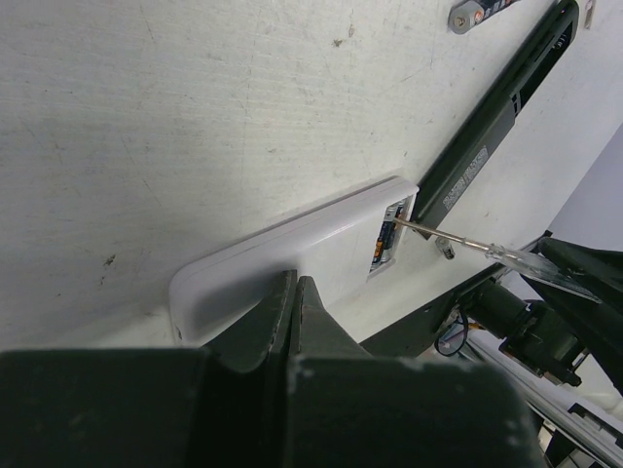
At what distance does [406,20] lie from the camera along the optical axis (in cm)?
13.9

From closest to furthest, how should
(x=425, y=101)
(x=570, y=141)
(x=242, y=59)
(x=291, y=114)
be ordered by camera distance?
(x=242, y=59) → (x=291, y=114) → (x=425, y=101) → (x=570, y=141)

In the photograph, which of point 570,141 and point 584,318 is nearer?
point 584,318

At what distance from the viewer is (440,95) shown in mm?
184

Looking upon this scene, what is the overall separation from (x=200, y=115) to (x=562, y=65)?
28.6cm

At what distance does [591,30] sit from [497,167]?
110 mm

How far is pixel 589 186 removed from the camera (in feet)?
2.189

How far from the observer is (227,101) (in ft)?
0.356

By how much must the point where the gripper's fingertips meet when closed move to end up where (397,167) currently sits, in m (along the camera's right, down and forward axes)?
(0.050, -0.053, 0.046)

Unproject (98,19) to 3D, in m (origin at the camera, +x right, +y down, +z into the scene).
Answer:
(-0.043, -0.045, 0.078)

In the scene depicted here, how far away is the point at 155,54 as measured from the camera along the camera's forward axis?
88mm

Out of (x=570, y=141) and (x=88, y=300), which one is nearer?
(x=88, y=300)

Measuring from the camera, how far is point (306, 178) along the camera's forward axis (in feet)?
0.499

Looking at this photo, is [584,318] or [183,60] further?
[584,318]

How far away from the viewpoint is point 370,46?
0.134 metres

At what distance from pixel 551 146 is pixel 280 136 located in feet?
1.208

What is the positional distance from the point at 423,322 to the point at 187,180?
0.392 metres

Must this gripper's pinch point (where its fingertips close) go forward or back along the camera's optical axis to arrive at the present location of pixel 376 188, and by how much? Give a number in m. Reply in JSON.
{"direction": "forward", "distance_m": 0.037}

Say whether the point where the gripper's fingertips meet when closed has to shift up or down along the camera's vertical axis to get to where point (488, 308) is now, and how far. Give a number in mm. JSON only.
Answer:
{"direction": "down", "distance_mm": 77}

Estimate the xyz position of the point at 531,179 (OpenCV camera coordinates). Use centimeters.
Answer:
(23.9, -6.3, 40.8)

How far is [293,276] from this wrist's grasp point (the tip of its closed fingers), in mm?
9

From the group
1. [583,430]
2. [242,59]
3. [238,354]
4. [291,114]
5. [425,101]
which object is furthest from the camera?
[583,430]

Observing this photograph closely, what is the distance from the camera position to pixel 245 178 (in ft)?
0.426

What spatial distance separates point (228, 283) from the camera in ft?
0.440

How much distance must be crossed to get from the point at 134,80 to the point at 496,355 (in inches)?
31.79

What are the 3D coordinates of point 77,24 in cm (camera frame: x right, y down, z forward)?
(-4.6, -4.3, 7.6)
